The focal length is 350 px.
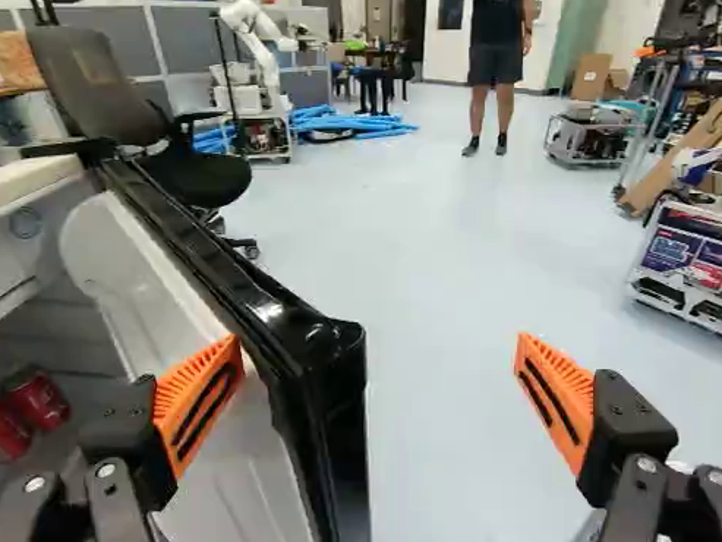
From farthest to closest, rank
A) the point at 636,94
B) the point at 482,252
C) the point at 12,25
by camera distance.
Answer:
the point at 636,94 > the point at 12,25 > the point at 482,252

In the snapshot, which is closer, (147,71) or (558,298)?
(558,298)

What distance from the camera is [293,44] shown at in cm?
277.0

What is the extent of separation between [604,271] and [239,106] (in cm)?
287.1

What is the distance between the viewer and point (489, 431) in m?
0.982

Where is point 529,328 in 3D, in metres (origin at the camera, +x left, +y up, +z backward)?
(-0.647, -0.223, -1.314)

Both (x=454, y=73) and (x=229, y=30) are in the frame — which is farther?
(x=454, y=73)

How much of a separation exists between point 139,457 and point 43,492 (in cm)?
2.4

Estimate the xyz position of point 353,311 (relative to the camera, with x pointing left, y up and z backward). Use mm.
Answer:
(29, -165, -1437)

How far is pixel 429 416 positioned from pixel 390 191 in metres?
1.828

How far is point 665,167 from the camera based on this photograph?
1864 millimetres

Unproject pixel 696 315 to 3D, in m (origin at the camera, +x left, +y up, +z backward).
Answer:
(-1.244, -0.167, -1.221)

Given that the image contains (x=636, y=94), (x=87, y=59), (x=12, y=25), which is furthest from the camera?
(x=636, y=94)

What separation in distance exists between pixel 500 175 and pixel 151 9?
319.8 centimetres

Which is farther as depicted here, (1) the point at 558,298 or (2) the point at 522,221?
(2) the point at 522,221

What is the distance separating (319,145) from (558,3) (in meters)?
5.360

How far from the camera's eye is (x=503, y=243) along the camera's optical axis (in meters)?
1.856

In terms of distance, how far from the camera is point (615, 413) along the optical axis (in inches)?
4.66

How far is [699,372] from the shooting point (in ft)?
3.611

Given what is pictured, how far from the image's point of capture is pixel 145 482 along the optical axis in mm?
113

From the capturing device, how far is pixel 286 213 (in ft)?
7.458

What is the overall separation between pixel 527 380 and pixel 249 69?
11.945 feet

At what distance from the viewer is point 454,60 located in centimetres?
737.5
